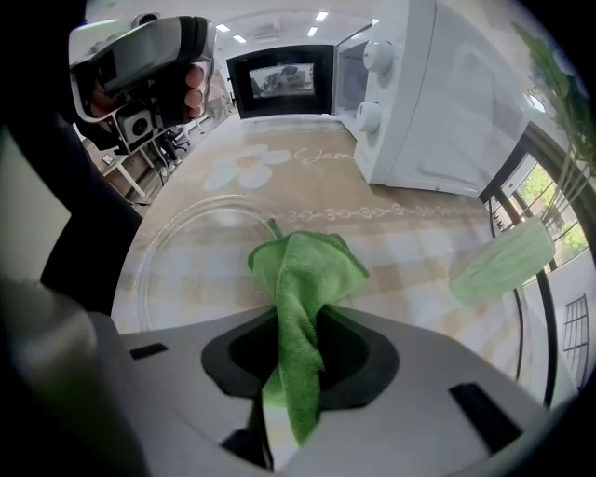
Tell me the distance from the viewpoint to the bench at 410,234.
158 millimetres.
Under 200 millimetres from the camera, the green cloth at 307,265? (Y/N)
Y.
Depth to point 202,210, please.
193 millimetres.
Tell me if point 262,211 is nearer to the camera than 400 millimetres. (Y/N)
Y.
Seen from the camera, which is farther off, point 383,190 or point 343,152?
Point 343,152.
